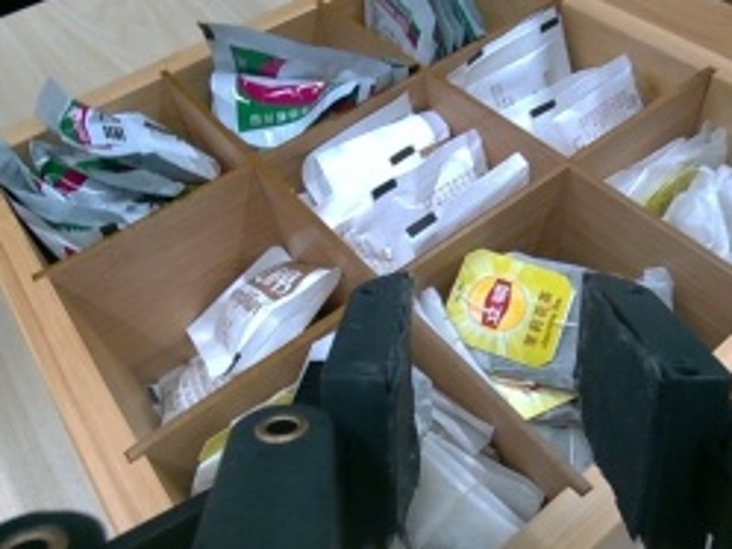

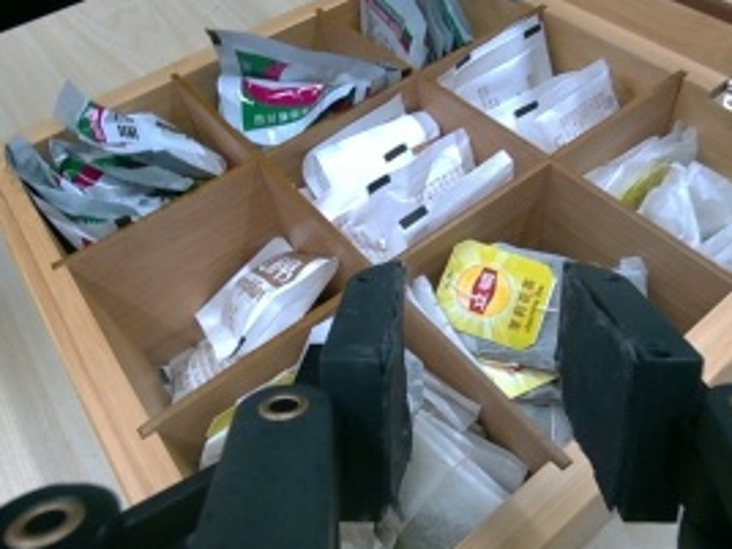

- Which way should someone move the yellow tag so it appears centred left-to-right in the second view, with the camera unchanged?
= left
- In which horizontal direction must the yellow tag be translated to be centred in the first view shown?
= left
